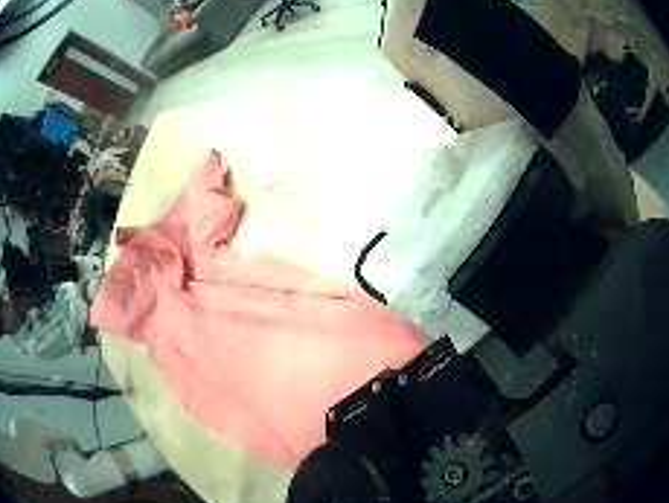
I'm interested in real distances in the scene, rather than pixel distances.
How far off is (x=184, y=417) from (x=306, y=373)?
0.892 ft

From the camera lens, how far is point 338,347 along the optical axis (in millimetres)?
193

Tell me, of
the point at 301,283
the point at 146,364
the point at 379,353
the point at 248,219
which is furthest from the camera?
the point at 146,364

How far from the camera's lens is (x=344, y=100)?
0.729 ft

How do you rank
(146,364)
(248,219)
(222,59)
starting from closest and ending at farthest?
1. (248,219)
2. (146,364)
3. (222,59)

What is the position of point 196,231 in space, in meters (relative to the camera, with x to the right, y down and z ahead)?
(-0.184, -0.025, 0.258)

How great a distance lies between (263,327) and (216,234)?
12.7 centimetres

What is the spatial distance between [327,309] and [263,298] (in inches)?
2.69

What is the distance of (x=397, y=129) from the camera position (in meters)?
0.198

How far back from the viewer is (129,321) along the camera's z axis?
0.251 metres

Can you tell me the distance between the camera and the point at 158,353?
0.246 metres

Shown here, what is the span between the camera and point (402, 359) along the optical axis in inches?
6.82

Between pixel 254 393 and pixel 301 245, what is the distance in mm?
171

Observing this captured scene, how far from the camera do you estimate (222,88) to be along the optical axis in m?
1.560

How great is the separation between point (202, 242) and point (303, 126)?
0.636ft

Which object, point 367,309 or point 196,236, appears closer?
point 367,309

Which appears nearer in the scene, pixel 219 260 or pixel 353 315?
pixel 353 315

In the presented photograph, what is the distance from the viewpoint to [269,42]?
57.29 inches

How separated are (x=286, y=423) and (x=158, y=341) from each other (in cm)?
21.8

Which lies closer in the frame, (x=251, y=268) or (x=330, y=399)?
(x=330, y=399)

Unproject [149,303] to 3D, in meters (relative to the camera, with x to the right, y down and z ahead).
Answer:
(-0.278, 0.086, 0.261)

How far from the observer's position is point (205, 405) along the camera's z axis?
0.205 m

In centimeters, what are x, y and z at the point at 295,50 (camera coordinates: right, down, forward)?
(-27.5, -158.8, 130.0)
